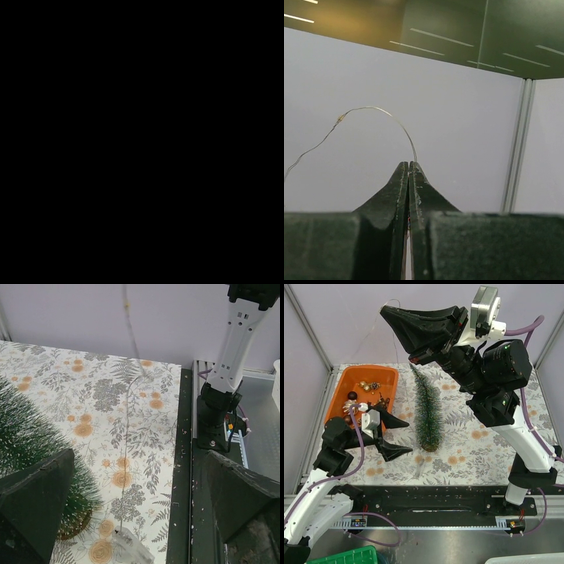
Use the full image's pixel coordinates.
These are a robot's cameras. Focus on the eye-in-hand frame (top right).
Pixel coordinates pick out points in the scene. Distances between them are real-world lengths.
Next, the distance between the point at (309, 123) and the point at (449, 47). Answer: around 1.283 m
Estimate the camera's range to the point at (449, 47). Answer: around 1.687 m
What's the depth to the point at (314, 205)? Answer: around 0.649 m
